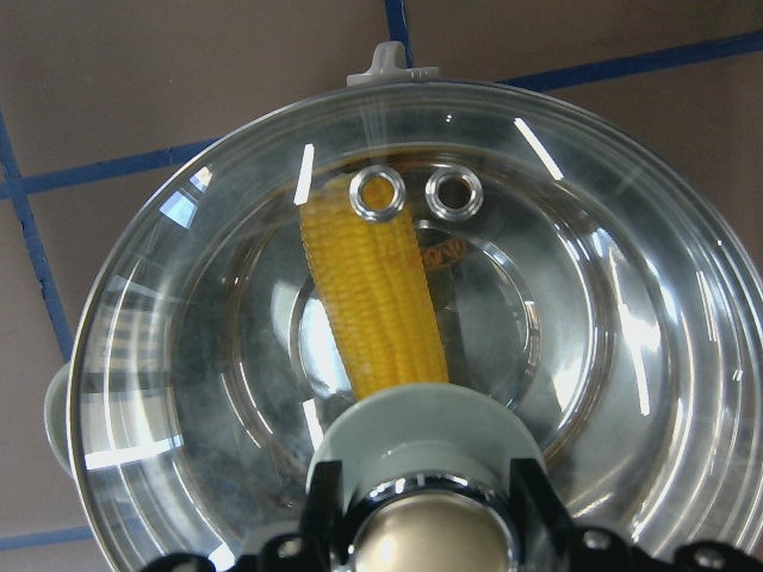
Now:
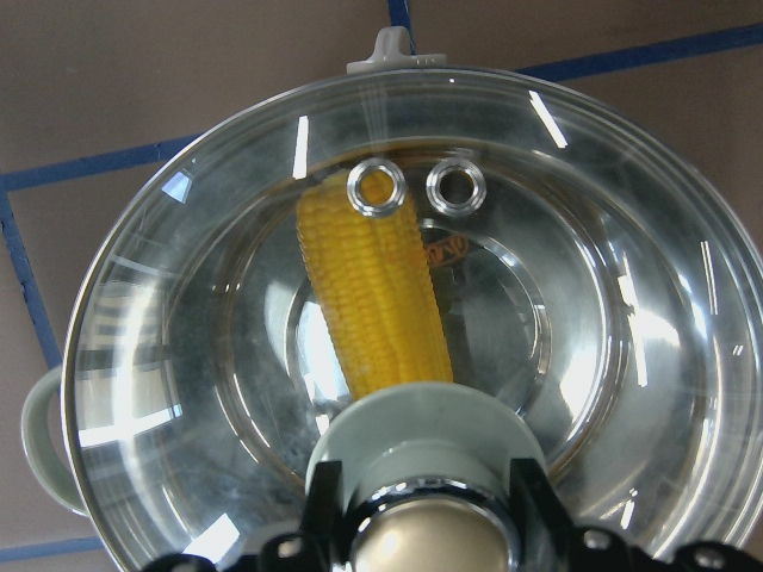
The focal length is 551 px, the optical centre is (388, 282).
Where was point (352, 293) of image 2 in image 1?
[351, 289]
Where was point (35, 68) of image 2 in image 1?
[55, 78]
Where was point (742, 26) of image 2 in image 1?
[723, 38]
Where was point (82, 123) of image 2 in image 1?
[99, 129]
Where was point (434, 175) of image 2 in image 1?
[433, 182]
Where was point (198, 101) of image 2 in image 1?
[208, 109]
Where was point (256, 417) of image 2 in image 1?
[262, 407]
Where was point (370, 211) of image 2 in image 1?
[371, 216]
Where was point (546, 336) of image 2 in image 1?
[536, 330]
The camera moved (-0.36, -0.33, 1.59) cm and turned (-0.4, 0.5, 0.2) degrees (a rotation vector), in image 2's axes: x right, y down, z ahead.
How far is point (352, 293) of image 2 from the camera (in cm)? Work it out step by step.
Same point in image 1: (351, 289)
Lens distortion: small
With the camera's turn undone = (351, 289) rotated by (0.4, -0.5, -0.2) degrees = (346, 285)
Parallax in y = 285 − 293 = -8 px, too small to triangulate
Depth by eye ≈ 22.0 cm
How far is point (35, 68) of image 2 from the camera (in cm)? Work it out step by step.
Same point in image 1: (55, 78)
Lens distortion: small
With the camera's turn undone = (55, 78) rotated by (0.4, -0.5, -0.2) degrees = (47, 74)
Parallax in x = 47 − 35 = 12 px
Pixels from centre = 47 − 388 = -341 px
Depth = (focal length × move right − pixels from centre × move ahead) ÷ parallax = (551 × (-0.36) − (-341) × 1.59) ÷ 12 = (-198.36 − (-542.19)) ÷ 12 = 343.83 ÷ 12 = 28.7 cm
